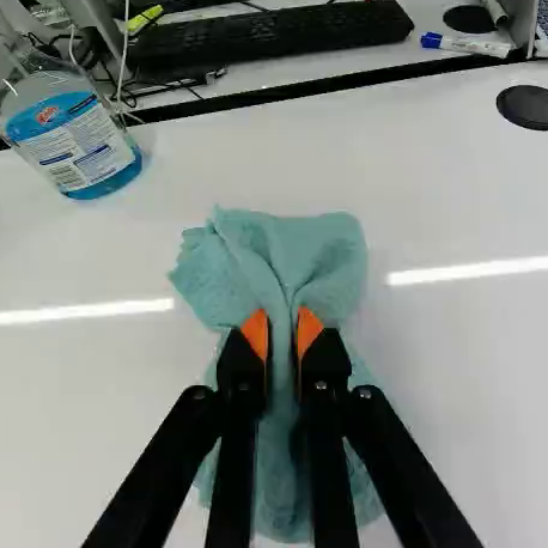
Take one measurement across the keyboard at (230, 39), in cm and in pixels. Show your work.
Physical size: about 43.6 cm
Edges: (129, 53), (408, 17)
Size in pixels = sqrt((408 - 129)^2 + (53 - 17)^2) = 281 px
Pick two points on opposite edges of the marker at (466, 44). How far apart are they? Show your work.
Physical size: about 12.1 cm
Edges: (421, 39), (510, 50)
Size in pixels = sqrt((510 - 421)^2 + (50 - 39)^2) = 90 px
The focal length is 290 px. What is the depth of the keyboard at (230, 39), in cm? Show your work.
Depth = focal length * physical size / size in pixels = 290 * 43.6 / 281 = 45.0 cm
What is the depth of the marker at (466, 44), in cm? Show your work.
Depth = focal length * physical size / size in pixels = 290 * 12.1 / 90 = 39.0 cm
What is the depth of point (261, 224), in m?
0.189
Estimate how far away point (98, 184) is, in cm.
35.7
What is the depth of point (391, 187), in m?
0.330
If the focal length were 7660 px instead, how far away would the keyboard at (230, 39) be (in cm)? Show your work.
Depth = focal length * physical size / size in pixels = 7660 * 43.6 / 281 = 1188.5 cm
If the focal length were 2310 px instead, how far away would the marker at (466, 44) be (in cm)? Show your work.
Depth = focal length * physical size / size in pixels = 2310 * 12.1 / 90 = 310.6 cm
